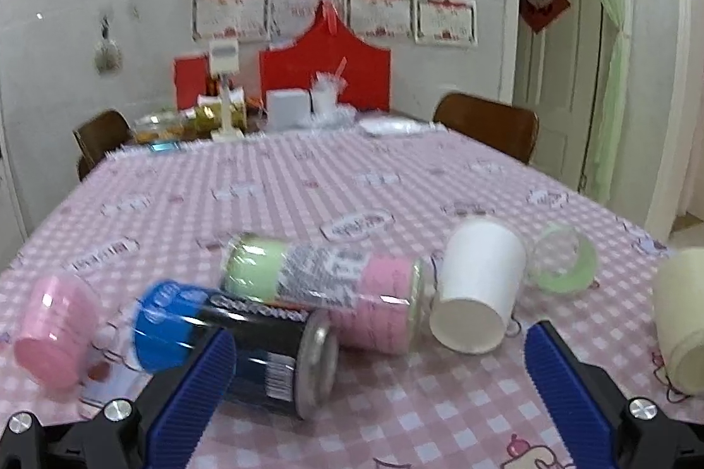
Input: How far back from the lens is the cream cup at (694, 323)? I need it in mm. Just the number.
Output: 191
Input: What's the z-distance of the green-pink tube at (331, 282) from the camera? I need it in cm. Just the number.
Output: 23.9
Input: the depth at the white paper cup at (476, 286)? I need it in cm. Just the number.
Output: 24.7
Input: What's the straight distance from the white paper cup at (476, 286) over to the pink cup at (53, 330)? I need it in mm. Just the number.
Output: 284
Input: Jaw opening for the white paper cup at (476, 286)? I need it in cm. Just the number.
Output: 5.9
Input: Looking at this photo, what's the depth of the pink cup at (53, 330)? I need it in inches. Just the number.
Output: 7.1
